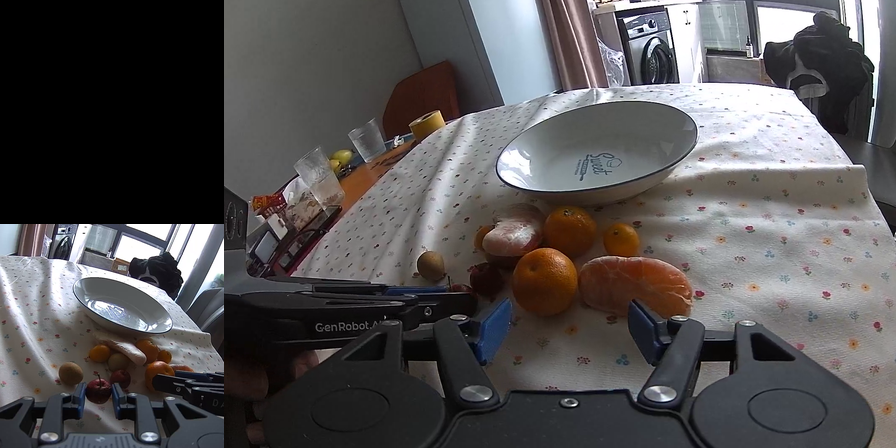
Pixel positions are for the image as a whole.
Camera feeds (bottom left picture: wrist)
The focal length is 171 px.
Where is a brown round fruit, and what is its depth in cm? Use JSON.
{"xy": [71, 376], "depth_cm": 18.1}
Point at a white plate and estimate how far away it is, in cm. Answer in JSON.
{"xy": [156, 317], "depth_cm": 35.4}
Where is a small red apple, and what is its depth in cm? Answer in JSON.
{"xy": [98, 391], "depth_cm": 13.5}
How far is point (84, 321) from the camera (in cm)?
29.6
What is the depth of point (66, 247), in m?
1.79
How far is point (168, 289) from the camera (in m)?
1.22
